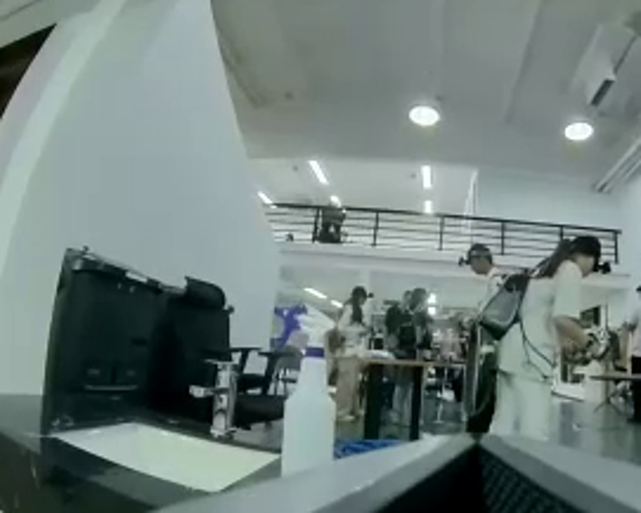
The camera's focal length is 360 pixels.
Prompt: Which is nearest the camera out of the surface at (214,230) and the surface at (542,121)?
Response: It's the surface at (214,230).

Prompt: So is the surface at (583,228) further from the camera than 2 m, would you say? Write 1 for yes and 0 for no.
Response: 1

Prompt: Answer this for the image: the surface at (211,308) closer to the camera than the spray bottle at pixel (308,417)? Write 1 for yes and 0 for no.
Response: 0

